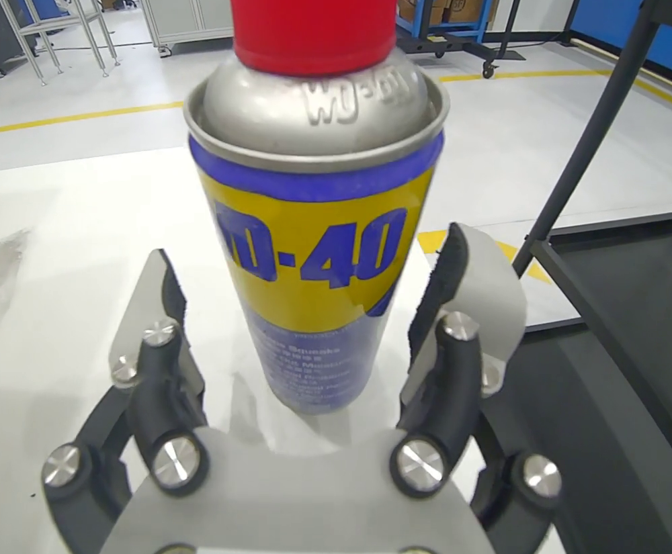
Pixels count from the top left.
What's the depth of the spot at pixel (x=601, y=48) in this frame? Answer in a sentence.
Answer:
In camera coordinates, the spot at pixel (x=601, y=48) has a depth of 248.2 cm.
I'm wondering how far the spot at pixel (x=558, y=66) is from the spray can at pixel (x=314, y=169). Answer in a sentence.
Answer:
The 3D distance between the spray can at pixel (x=314, y=169) and the spot at pixel (x=558, y=66) comes to 322.7 cm.
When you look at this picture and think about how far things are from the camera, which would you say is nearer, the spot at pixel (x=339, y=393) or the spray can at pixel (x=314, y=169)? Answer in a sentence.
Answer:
Between the spot at pixel (x=339, y=393) and the spray can at pixel (x=314, y=169), the one more in the foreground is the spray can at pixel (x=314, y=169).
